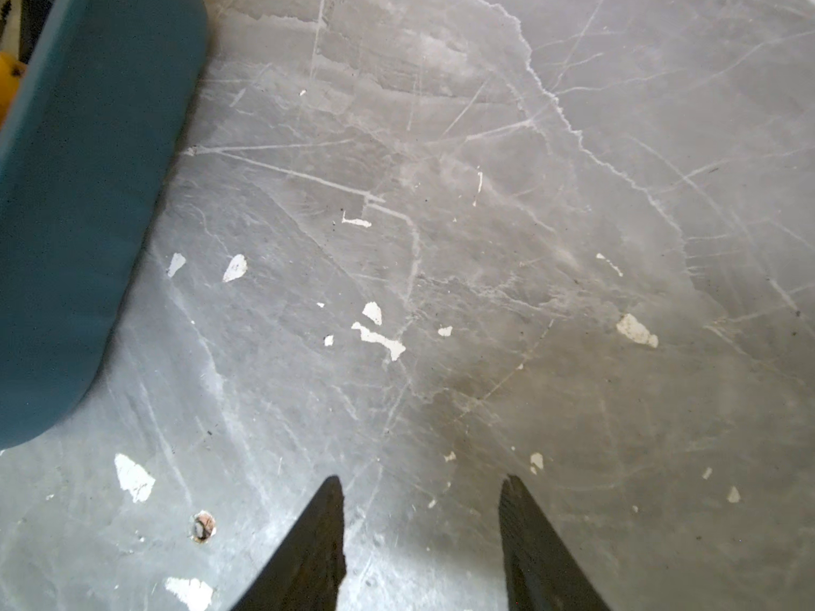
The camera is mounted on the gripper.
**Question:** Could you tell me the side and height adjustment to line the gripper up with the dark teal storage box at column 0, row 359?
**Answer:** 13.1 cm left, then 1.9 cm up.

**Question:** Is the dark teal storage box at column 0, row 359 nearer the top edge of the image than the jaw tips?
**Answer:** Yes.

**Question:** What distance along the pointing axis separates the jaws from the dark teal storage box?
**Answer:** Approximately 2.9 cm.

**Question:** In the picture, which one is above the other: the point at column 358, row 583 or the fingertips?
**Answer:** The fingertips.

